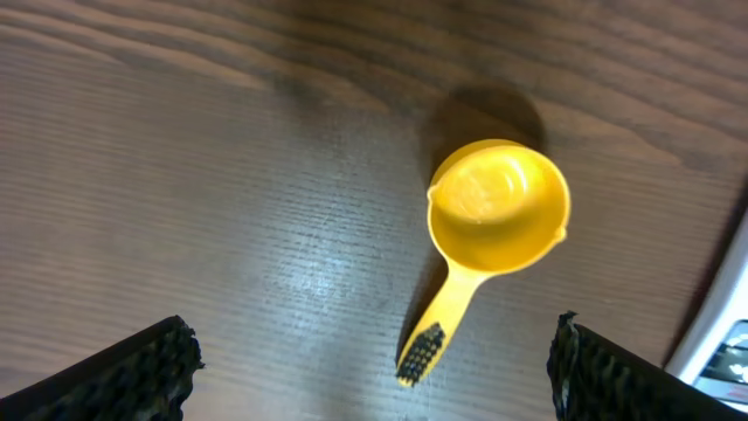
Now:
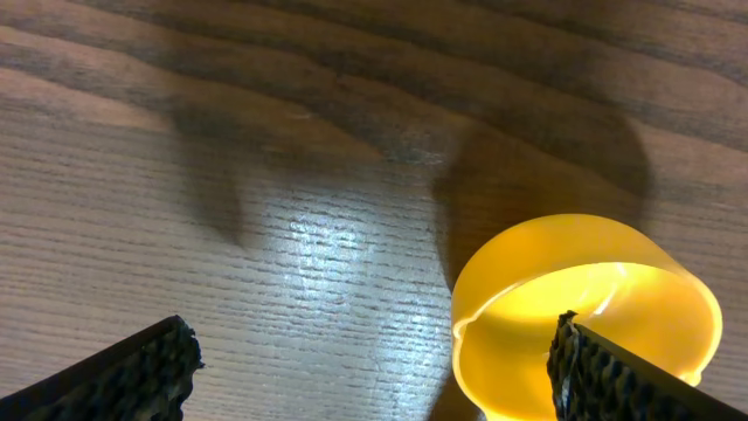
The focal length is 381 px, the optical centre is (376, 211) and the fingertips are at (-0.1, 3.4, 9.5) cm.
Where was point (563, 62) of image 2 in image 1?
[490, 62]
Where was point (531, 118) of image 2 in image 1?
[473, 92]
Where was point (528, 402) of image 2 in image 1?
[474, 261]
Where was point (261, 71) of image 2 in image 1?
[326, 59]
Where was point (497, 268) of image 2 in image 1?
[451, 160]
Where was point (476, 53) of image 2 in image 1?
[442, 55]
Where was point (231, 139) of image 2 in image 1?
[305, 97]
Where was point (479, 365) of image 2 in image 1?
[444, 234]
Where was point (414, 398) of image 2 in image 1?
[403, 282]
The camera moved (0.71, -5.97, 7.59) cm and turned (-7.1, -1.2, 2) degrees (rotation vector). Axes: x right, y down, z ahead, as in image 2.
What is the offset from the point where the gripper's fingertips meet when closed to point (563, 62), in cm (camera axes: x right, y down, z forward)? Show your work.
Same point in image 1: (490, 62)
Lens distortion: small
Without the rotation = (490, 62) rotated by (7.1, 1.2, -2) degrees = (499, -1)
Parallax in x = 499 - 563 = -64 px
Pixels from centre = 499 - 376 = 123 px
Depth = (focal length × move right - pixels from centre × move ahead) / parallax = (381 × 0.71 - 123 × 7.59) / (-64) = (270.51 - 933.57) / (-64) = -663.06 / (-64) = 10.4 cm
Right of the camera = (x - centre x) × depth / focal length = (563 - 376) × 10.4 / 381 = 5.1 cm
Down from the camera = (y - centre y) × depth / focal length = (62 - 211) × 10.4 / 381 = -4.1 cm
Offset = (right, down, depth) - fingertips = (5.1, -4.1, 10.4) - (-0.1, 3.4, 9.5) = (5.2, -7.5, 0.9) cm
Would closing now pinch that exact spot? no
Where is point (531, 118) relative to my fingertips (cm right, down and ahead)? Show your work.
Same point in image 1: (473, 92)
Lens distortion: small
Without the rotation = (473, 92) rotated by (7.1, 1.2, -2) degrees = (481, 33)
Parallax in y = 33 - 118 = -85 px
Pixels from centre = 33 - 211 = -178 px
Depth = (focal length × move down - pixels from centre × move ahead) / parallax = (381 × (-5.97) - (-178) × 7.59) / (-85) = (-2274.57 - (-1351.02)) / (-85) = -923.55 / (-85) = 10.9 cm
Right of the camera = (x - centre x) × depth / focal length = (531 - 376) × 10.9 / 381 = 4.4 cm
Down from the camera = (y - centre y) × depth / focal length = (118 - 211) × 10.9 / 381 = -2.7 cm
Offset = (right, down, depth) - fingertips = (4.4, -2.7, 10.9) - (-0.1, 3.4, 9.5) = (4.5, -6.1, 1.4) cm
Would closing now pinch that exact spot? no
